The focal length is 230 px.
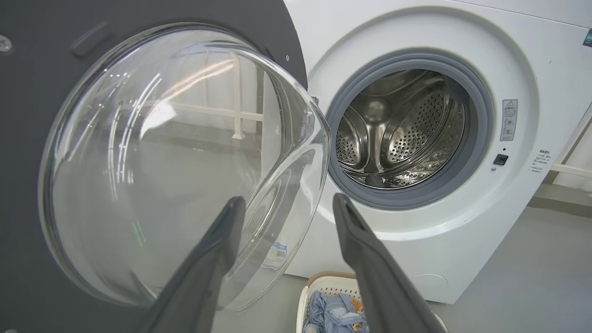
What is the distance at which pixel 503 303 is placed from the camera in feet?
2.102

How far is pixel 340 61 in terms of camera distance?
39.4 centimetres

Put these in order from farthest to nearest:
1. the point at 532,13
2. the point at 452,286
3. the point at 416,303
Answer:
the point at 452,286 > the point at 532,13 > the point at 416,303

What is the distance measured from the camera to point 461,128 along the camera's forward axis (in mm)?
439

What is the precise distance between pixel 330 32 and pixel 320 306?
0.545 m

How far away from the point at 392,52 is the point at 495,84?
18.3 centimetres

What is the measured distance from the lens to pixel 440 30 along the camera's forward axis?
355 mm

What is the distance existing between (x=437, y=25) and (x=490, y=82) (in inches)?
5.28

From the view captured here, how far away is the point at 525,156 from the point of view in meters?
0.409

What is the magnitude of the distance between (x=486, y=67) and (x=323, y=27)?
27.6cm

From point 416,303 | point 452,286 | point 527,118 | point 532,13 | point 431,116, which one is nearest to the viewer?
point 416,303

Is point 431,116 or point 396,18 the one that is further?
point 431,116

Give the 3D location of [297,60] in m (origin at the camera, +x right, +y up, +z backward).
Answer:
(0.005, 0.133, -0.307)

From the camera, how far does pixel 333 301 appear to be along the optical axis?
0.512 m

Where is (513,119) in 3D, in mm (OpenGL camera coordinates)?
(392, 73, -395)

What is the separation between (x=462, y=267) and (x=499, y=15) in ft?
1.749

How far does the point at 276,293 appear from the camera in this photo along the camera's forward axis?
0.612 metres

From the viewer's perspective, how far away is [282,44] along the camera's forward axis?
0.900 feet

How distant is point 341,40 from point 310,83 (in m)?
0.085

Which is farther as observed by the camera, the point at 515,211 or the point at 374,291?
the point at 515,211

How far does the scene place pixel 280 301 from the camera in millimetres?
595

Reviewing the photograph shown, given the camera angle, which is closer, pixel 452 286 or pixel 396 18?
pixel 396 18

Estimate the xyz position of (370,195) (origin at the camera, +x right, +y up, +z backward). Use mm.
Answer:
(170, -79, -512)
